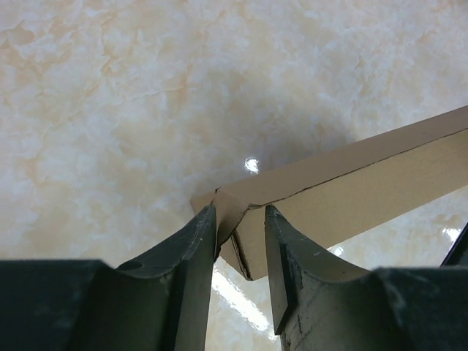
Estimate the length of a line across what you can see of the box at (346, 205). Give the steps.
Physical size ≈ 6.2 cm
Opposite edges: (328, 153), (356, 234)
Apparent size = √((356 − 328)² + (234 − 153)²) = 86 px
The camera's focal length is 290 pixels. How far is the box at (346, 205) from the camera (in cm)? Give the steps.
Distance from the camera = focal length × physical size / apparent size = 290 × 6.2 / 86 = 20.9 cm
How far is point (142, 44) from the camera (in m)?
0.374
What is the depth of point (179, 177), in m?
0.359
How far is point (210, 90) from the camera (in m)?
0.386
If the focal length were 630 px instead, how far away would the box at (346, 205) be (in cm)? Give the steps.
Distance from the camera = focal length × physical size / apparent size = 630 × 6.2 / 86 = 45.4 cm
